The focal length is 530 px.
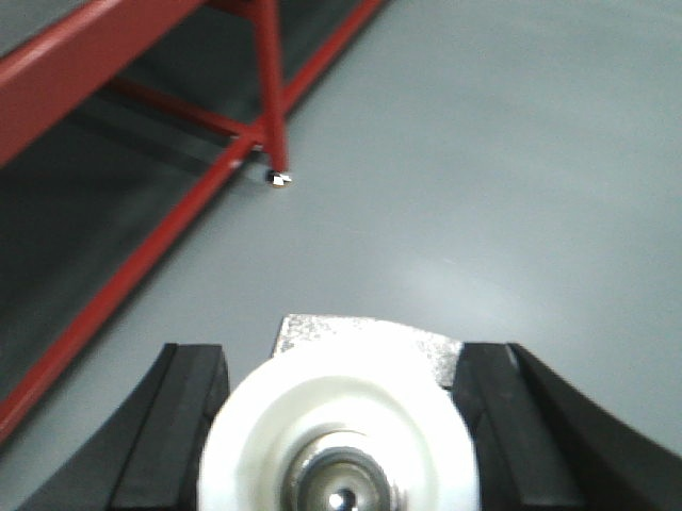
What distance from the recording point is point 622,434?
0.297ft

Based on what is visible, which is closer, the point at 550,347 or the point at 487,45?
the point at 550,347

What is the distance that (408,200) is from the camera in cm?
151.5

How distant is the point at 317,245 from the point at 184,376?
4.225ft

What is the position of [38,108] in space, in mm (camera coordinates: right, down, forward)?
(-379, -164, 666)

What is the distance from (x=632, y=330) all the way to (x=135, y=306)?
3.897 feet

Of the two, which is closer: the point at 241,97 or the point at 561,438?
the point at 561,438

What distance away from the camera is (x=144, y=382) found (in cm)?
10.8

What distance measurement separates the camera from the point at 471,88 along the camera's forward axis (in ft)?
6.144

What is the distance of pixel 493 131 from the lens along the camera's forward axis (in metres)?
1.724

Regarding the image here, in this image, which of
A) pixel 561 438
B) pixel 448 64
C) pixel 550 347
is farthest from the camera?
pixel 448 64

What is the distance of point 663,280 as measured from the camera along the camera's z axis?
4.470 feet

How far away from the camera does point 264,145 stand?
1.459 metres

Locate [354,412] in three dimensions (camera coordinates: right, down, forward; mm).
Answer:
(3, 35, 107)

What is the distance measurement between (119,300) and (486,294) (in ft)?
2.867

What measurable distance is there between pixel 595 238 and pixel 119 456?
153.9 cm

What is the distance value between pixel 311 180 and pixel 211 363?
1448 millimetres

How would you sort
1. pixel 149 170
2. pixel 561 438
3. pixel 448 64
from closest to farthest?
1. pixel 561 438
2. pixel 149 170
3. pixel 448 64

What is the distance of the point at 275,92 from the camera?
4.134 ft

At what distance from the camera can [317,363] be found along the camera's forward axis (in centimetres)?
10.8

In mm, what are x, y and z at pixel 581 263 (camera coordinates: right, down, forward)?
(630, 66, 1390)

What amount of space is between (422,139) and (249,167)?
554mm

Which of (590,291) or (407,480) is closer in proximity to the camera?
(407,480)
